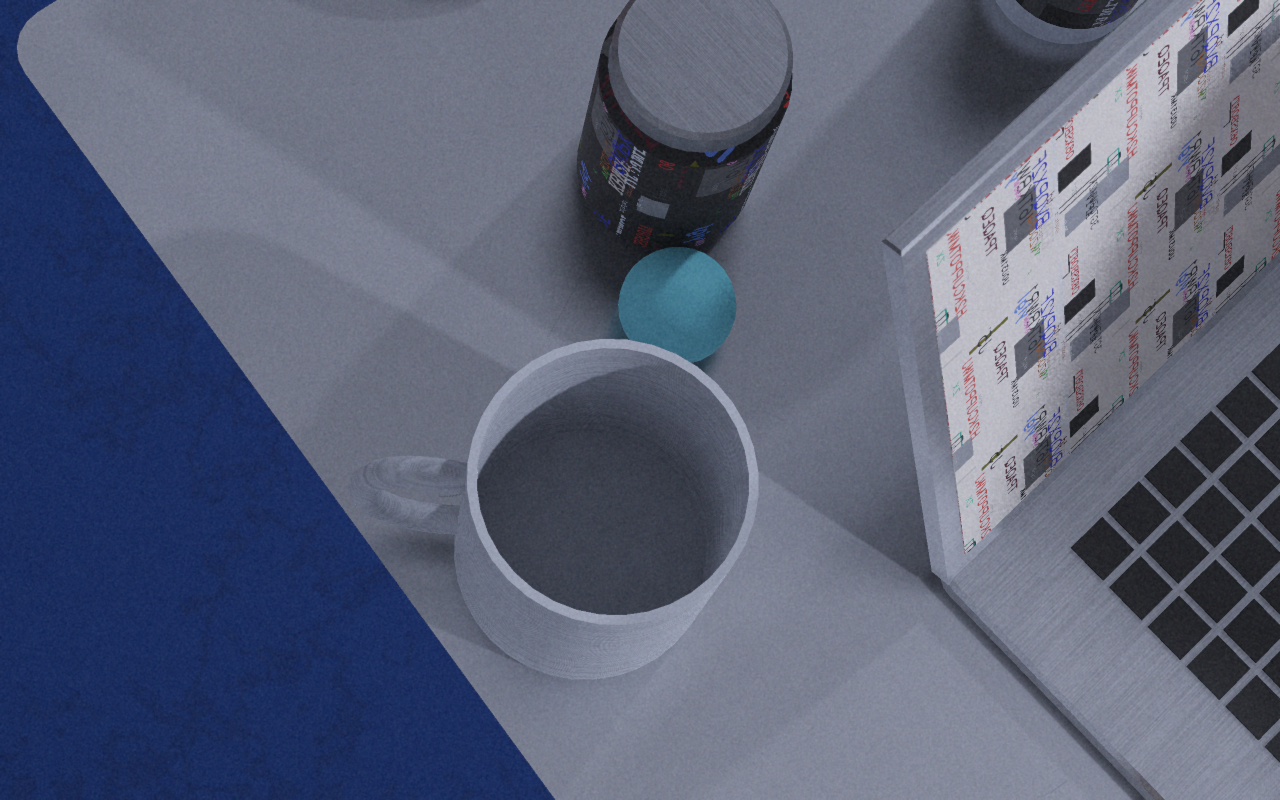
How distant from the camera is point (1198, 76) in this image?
82.8 cm

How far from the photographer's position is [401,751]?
176.9 centimetres

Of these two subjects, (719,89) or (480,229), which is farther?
(480,229)

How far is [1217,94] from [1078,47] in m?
0.165

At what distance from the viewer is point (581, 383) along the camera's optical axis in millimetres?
882

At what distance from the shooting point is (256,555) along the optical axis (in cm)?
179.2

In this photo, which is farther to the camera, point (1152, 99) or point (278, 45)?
point (278, 45)

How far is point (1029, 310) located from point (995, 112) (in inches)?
6.76

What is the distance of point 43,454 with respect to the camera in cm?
179.4

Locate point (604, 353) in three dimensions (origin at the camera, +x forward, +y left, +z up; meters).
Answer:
(0.849, 0.011, 0.015)

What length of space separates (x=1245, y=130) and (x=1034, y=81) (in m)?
0.135

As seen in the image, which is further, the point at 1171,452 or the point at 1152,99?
the point at 1171,452

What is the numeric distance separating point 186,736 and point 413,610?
0.168 m

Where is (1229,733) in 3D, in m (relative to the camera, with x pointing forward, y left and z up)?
(0.936, -0.204, -0.115)

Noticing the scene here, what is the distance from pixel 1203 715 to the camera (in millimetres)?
937

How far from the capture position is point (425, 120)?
97.5cm

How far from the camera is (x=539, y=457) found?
94.4cm
